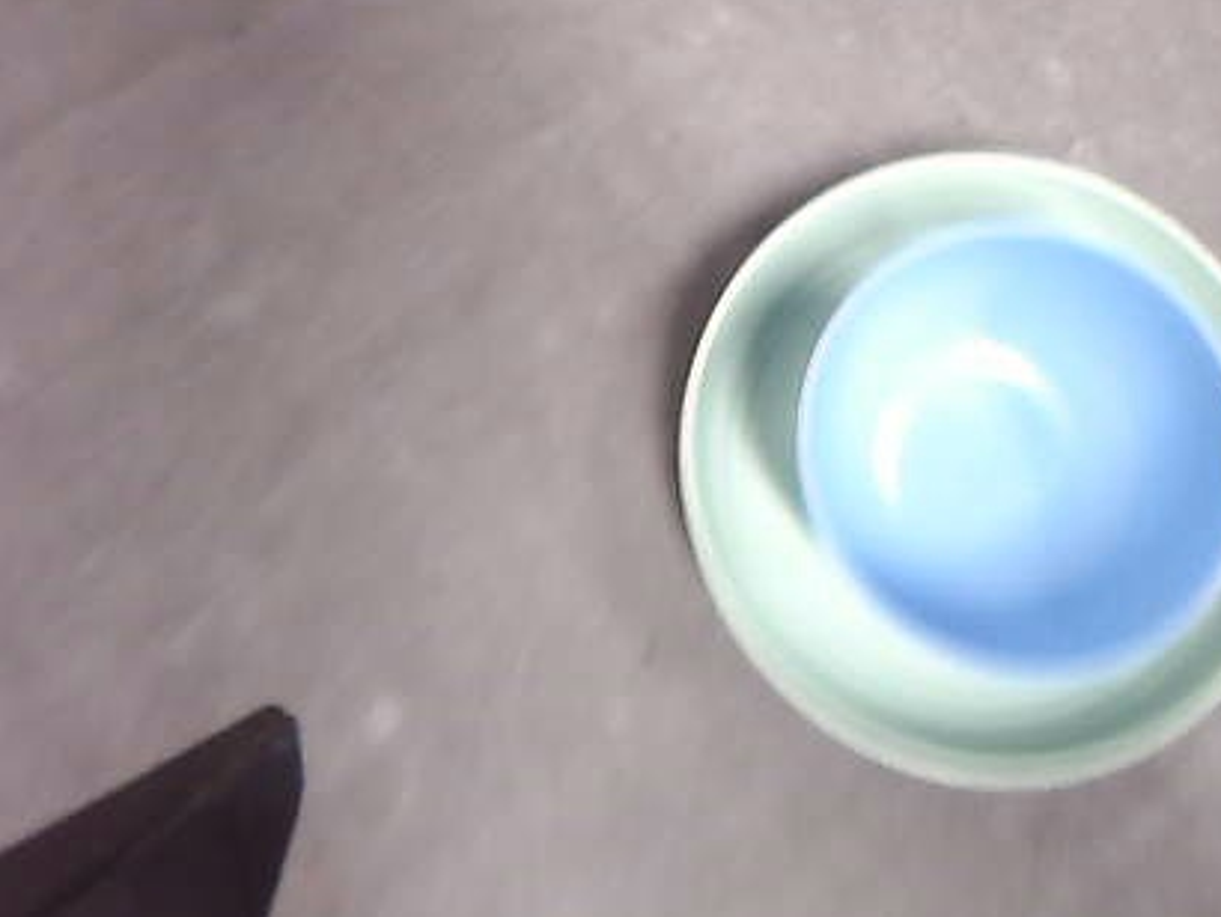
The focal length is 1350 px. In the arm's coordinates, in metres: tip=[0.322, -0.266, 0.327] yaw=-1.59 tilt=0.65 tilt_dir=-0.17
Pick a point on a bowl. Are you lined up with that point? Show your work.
Bowl: at (945, 710)
Where the gripper would land, going straight down: (697, 785)
Offset right in the picture ≈ 0.076 m
Offset up in the picture ≈ 0.022 m
Picture right, in the arm's axes = (cos(yaw), sin(yaw)) = (cos(-1.59), sin(-1.59)) = (-0.019, -1.000)
Picture up, in the arm's axes = (-sin(yaw), cos(yaw)) = (1.000, -0.019)
Move = offset right × picture right + offset up × picture up = 0.076 × (-0.019, -1.000) + 0.022 × (1.000, -0.019) = (0.021, -0.076) m
Goal = tip + move = (0.322, -0.266) + (0.021, -0.076) = (0.343, -0.342) m
Distance to move = √(0.021² + (-0.076)²) = 0.079 m
Lined up (within 0.02 m)? 0.079 ≥ 0.02, so no
